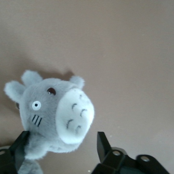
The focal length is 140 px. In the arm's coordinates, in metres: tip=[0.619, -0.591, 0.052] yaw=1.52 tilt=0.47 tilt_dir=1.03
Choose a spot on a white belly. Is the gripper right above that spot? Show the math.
White belly: pixel (75, 116)
Going straight down, the gripper lands at: (63, 141)
Gap right in the image ≈ 0.009 m
Gap up in the image ≈ 0.039 m
Image right, in the arm's axes = (cos(yaw), sin(yaw)) = (cos(1.52), sin(1.52)) = (0.051, 0.999)
Image up, in the arm's axes = (-sin(yaw), cos(yaw)) = (-0.999, 0.051)
Move = gap right × image right + gap up × image up = 0.009 × (0.051, 0.999) + 0.039 × (-0.999, 0.051) = (-0.039, 0.011) m
Target = tip + move = (0.619, -0.591) + (-0.039, 0.011) = (0.580, -0.580) m
Distance to move = √((-0.039)² + 0.011²) = 0.041 m
Lined up (within 0.02 m)? 0.041 ≥ 0.02, so no
